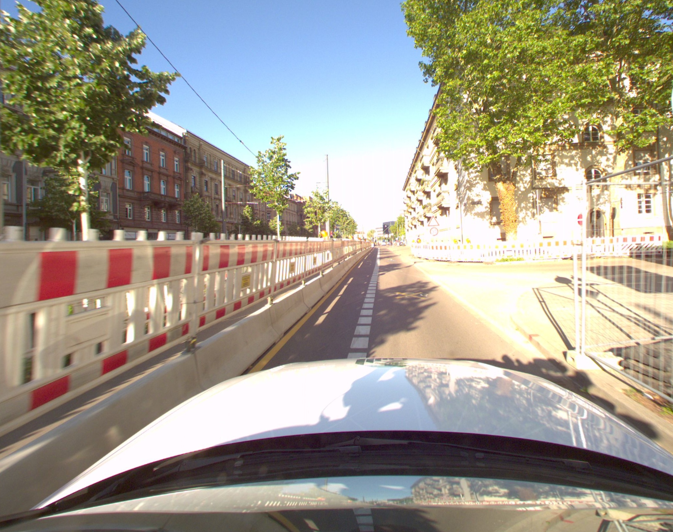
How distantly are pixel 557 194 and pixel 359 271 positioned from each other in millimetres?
16690

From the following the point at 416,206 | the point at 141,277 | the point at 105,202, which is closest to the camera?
the point at 141,277

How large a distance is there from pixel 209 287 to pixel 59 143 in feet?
13.9

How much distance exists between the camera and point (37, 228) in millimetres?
30761

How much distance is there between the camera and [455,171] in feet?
83.0

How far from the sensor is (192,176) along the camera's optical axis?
5220 centimetres

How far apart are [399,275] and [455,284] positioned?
12.0ft

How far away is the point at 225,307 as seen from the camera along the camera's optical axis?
3883 millimetres

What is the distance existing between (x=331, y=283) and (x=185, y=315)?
7.65 meters

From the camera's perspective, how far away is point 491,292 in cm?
823

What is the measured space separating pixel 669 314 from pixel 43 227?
1439 inches

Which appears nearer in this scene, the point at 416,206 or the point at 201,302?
the point at 201,302

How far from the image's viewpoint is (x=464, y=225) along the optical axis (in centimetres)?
2328

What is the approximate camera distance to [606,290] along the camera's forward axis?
7225 mm

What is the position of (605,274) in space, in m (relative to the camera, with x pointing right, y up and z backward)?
(9.25, -0.32, -9.87)

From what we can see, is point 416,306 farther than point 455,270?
No

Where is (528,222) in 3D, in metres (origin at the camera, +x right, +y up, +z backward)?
(14.11, 3.10, -21.47)

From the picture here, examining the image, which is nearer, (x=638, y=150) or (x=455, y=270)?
(x=455, y=270)

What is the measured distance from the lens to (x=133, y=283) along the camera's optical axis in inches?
97.6

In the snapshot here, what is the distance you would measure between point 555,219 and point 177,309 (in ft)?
83.9

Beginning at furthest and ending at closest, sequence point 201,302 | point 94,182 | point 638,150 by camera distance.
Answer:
point 638,150
point 94,182
point 201,302

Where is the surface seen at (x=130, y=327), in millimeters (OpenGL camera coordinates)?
(-1435, -415, -2520)

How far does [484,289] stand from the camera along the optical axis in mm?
8582
